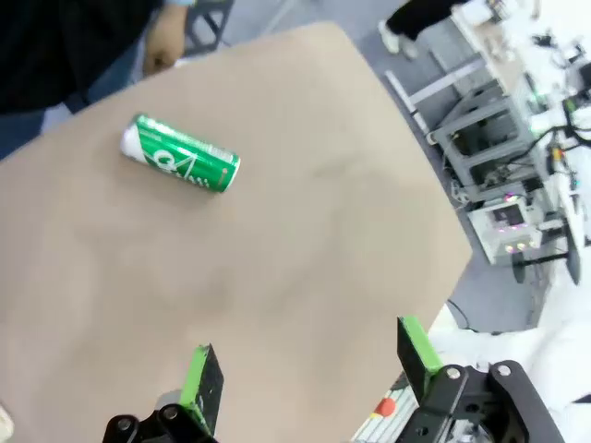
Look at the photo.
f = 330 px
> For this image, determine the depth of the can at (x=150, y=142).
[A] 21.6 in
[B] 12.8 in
[B] 12.8 in
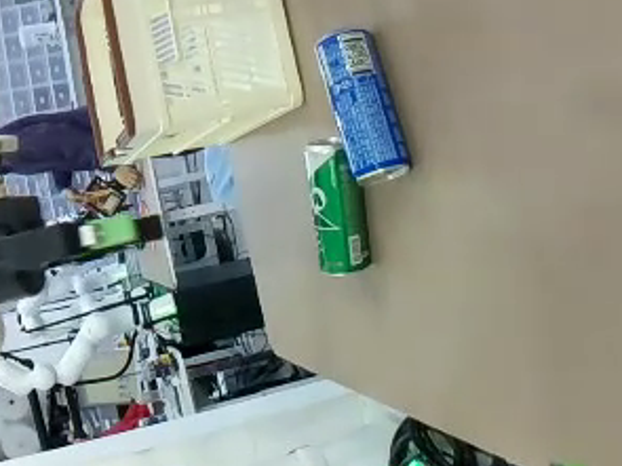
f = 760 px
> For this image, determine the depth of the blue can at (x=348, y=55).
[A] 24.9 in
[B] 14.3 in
[A] 24.9 in
